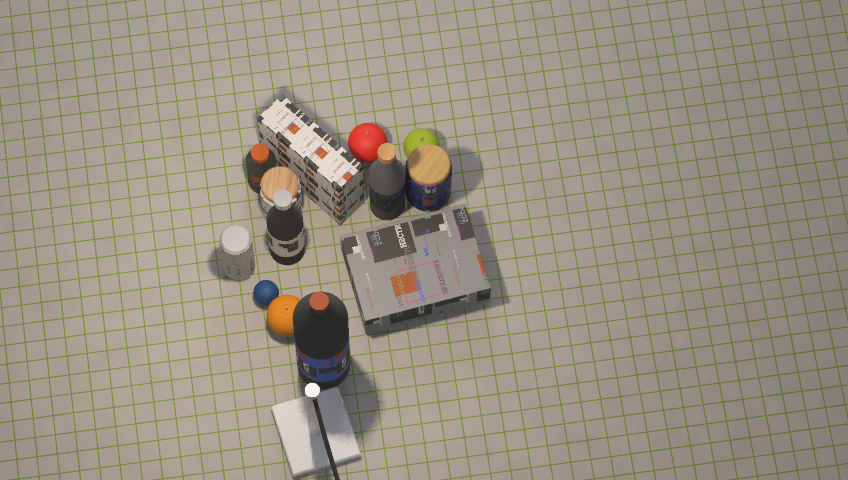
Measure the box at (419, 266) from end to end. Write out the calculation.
Real size ~ 21.7 cm
Edge pixels: (352, 284), (479, 251)
Size in pixels = sqrt((479 - 352)**2 + (284 - 251)**2) = 131 px
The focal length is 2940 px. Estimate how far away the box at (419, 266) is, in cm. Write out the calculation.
Distance = focal length * real size / size in pixels = 2940 * 21.7 / 131 = 487.0 cm
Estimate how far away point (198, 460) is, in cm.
479.6
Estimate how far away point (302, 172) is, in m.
4.874
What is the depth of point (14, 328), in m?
4.874
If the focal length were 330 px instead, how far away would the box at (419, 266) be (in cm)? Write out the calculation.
Distance = focal length * real size / size in pixels = 330 * 21.7 / 131 = 54.7 cm
